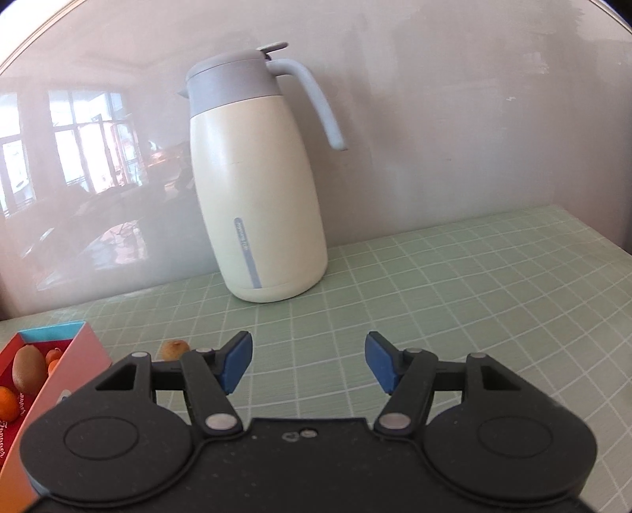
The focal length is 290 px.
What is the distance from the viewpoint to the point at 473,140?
1.204 ft

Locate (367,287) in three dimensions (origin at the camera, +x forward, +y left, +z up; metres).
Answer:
(0.305, -0.060, -0.020)

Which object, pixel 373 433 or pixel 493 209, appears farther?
pixel 493 209

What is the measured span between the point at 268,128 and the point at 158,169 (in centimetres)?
21.2

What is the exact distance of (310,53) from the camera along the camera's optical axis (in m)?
0.31

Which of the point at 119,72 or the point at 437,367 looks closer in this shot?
the point at 437,367

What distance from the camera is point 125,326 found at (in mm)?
322

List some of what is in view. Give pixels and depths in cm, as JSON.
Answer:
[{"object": "thermos jug", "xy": [257, 189], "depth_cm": 26.2}]

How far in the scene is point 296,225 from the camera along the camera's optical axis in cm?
28.9

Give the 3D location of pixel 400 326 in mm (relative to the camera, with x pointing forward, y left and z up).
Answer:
(246, -78, -50)

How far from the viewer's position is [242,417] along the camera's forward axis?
0.19 metres

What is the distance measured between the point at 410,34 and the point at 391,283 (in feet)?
1.14

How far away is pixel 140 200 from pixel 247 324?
0.862ft

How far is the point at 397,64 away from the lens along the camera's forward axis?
31.8 centimetres

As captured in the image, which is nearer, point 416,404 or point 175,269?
point 416,404

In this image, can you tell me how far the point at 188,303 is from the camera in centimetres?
34.6

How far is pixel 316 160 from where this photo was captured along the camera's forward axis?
373 mm

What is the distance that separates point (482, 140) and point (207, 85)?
0.39m
